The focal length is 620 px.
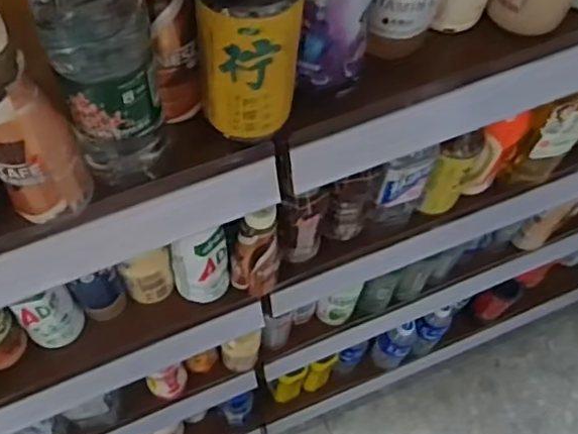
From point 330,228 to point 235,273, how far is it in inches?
4.99

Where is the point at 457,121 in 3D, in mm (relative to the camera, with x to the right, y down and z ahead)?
(171, -95, 672)

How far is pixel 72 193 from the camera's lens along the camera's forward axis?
0.43 meters

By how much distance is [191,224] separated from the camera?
0.63 meters

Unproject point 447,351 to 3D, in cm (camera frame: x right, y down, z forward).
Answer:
(39.6, 34.6, 156.8)

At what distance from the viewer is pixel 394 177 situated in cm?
70.7

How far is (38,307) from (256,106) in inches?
13.30

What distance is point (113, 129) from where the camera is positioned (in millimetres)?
397

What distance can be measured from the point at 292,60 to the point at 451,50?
0.21 metres

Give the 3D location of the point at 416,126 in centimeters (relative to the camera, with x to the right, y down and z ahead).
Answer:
(12.6, -8.8, 65.4)

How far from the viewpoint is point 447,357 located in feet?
5.13

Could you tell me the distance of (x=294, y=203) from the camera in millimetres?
668

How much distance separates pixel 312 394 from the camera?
1.33 metres

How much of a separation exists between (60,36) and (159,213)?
11.15 inches

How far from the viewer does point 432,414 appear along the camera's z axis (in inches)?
59.62

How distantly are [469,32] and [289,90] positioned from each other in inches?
7.97

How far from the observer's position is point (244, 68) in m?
0.41
